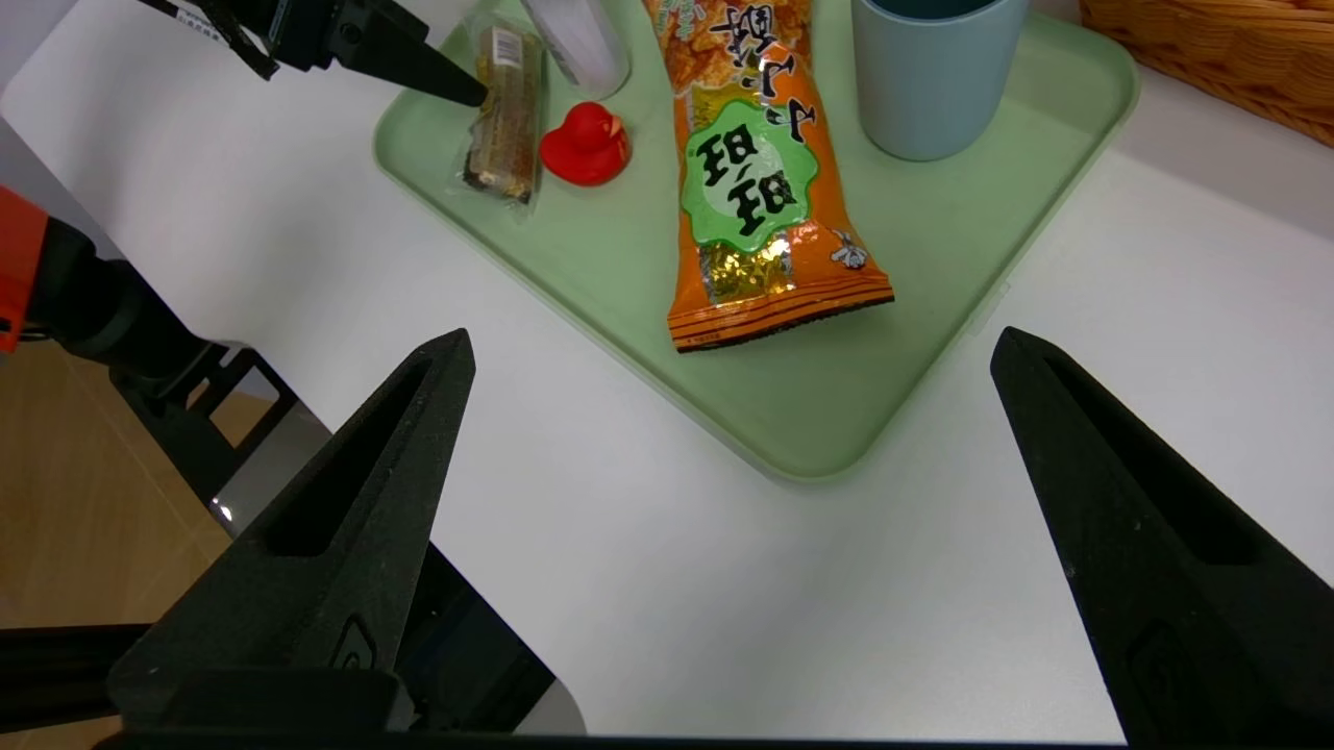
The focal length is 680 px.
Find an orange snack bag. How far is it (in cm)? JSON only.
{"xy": [780, 272], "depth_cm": 32.0}
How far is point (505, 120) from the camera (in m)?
0.39
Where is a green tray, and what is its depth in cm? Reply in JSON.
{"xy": [794, 394], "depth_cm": 33.3}
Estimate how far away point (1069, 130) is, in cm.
33.2
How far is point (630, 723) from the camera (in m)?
0.31
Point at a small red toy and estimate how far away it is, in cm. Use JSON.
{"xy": [586, 147], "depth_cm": 37.2}
